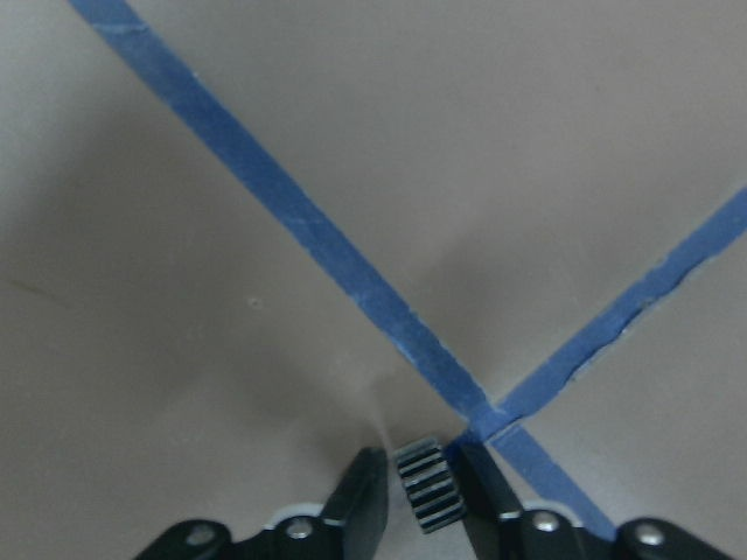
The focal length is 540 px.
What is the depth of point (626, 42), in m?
0.138
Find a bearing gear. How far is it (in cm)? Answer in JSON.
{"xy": [428, 487], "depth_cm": 14.0}
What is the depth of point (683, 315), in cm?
15.0
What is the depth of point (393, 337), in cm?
14.6
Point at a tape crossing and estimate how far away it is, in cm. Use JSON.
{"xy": [486, 420], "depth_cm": 15.1}
